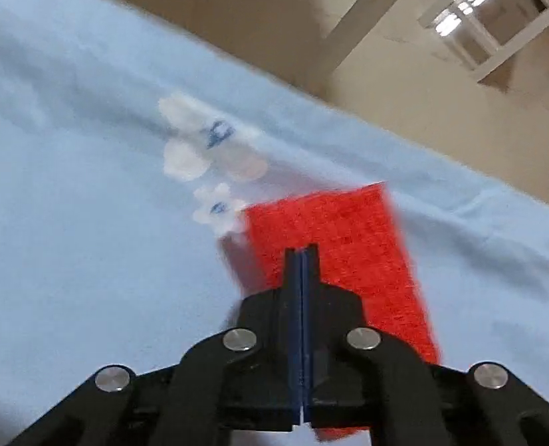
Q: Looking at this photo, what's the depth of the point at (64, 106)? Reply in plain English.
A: 14.8 centimetres or so.
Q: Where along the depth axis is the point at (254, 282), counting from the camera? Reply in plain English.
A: It's 16.5 centimetres away.
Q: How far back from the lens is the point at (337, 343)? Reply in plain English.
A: Close to 8.9 centimetres.
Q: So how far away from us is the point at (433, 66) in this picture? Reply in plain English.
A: About 110.1 centimetres from the camera.
